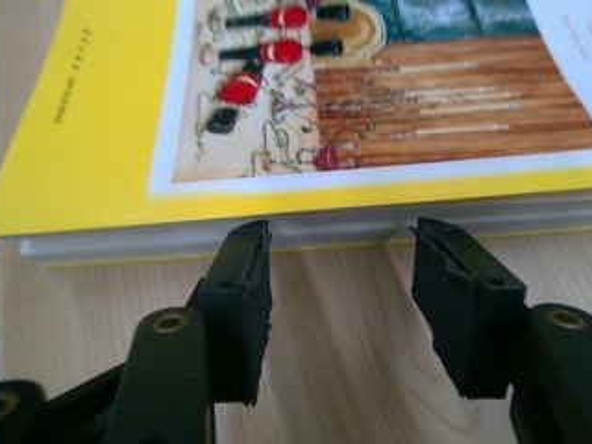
Query: For this image, determine the depth of the spot at (583, 217).
[A] 0.117 m
[B] 0.061 m
Result: A
Query: What's the camera's distance to the spot at (332, 111)?
[A] 0.116 m
[B] 0.054 m
Result: A
Query: What's the range from the camera to the spot at (226, 69)?
[A] 0.062 m
[B] 0.131 m
Result: B
Query: Depth-wise, which is further back, the spot at (487, 37) or the spot at (537, 202)?
[A] the spot at (487, 37)
[B] the spot at (537, 202)
Result: A
Query: Work out how far the spot at (267, 363) is from the spot at (537, 202).
[A] 0.085 m
[B] 0.055 m
Result: A
Query: dist the spot at (226, 69) to the spot at (12, 352)?
[A] 0.105 m
[B] 0.074 m
Result: A
